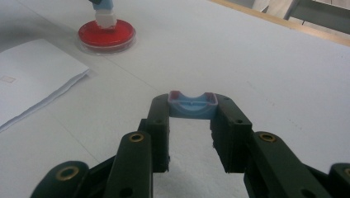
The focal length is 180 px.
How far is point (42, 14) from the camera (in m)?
0.30
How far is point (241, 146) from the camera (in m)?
0.07
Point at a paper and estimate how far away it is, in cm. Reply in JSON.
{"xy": [36, 74], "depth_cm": 19.3}
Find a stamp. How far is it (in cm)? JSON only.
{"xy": [104, 16], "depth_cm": 23.4}
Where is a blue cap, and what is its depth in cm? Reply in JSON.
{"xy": [191, 104], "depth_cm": 8.4}
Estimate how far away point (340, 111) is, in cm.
20.0
